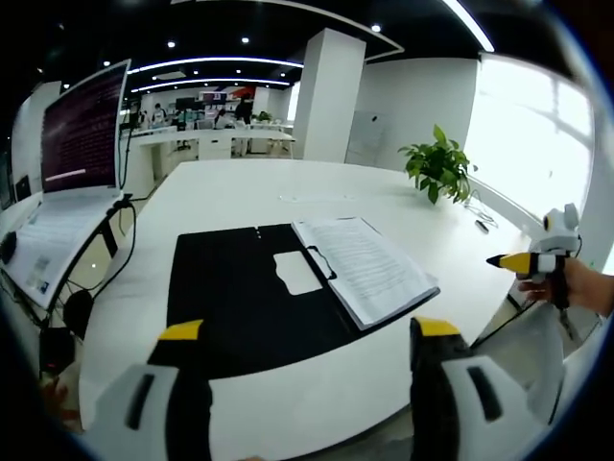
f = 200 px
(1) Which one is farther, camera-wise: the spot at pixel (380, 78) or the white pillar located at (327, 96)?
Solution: The spot at pixel (380, 78)
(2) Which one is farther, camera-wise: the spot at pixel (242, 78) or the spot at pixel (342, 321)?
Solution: The spot at pixel (242, 78)
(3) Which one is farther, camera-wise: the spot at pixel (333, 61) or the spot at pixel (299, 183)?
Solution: The spot at pixel (333, 61)
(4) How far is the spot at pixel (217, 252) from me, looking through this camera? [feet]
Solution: 1.2 feet
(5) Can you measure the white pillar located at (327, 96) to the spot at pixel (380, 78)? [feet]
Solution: 4.9 feet
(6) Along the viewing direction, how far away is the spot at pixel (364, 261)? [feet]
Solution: 1.3 feet
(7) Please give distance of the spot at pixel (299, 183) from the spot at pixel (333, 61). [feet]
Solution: 8.8 feet
